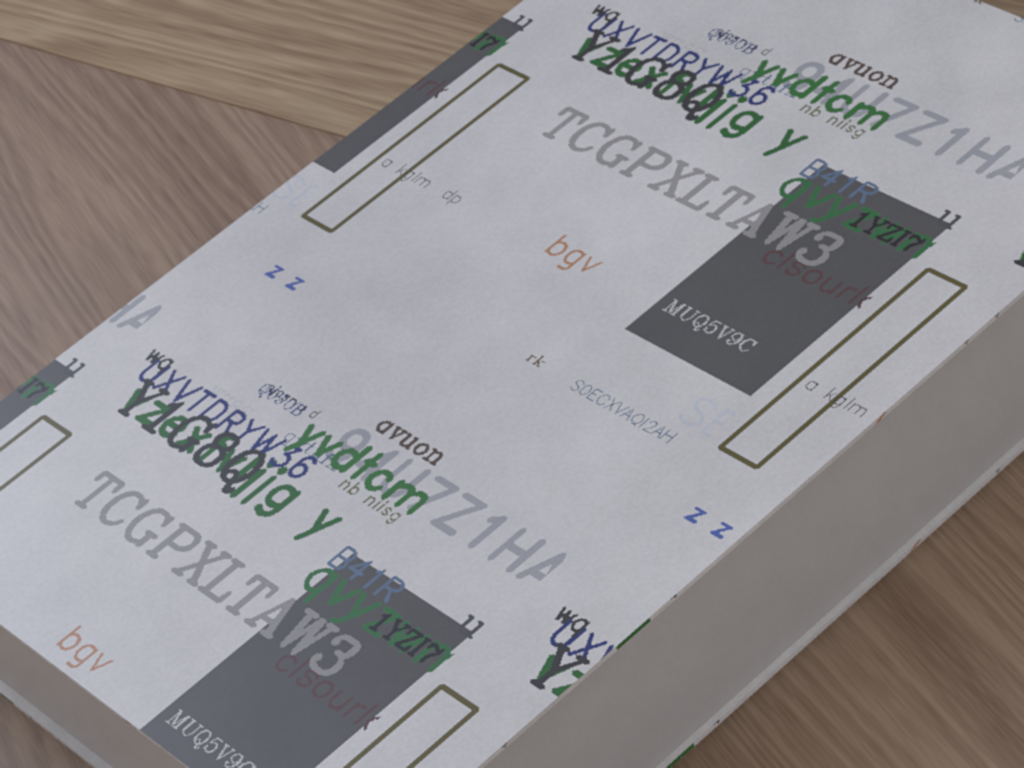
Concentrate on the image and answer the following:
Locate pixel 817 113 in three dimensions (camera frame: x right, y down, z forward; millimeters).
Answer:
(61, -54, 686)

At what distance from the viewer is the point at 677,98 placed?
2.301 feet

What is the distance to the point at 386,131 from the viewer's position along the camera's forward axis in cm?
72.0

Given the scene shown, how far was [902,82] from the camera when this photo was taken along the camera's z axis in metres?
0.686

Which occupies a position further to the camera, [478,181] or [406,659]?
[478,181]

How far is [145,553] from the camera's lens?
0.643 m

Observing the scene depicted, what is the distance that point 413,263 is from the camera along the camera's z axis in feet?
2.247

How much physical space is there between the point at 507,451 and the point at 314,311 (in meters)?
0.065

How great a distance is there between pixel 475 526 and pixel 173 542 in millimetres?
59

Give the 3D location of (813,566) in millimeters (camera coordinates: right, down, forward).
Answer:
(54, 33, 624)

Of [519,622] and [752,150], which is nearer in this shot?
[519,622]

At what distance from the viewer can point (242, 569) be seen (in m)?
0.633

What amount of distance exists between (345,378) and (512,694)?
0.097m

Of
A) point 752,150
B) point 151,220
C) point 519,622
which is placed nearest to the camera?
point 519,622

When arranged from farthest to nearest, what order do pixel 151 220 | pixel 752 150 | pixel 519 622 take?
pixel 151 220 > pixel 752 150 > pixel 519 622

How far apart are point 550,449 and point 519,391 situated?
19mm

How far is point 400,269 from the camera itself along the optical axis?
0.685 metres

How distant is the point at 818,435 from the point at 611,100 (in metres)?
0.117

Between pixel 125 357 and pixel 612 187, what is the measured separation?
0.102 meters

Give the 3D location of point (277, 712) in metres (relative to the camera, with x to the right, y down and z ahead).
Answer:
(-0.041, 0.057, 0.603)

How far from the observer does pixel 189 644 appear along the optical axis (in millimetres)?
622

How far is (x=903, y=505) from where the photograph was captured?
635mm
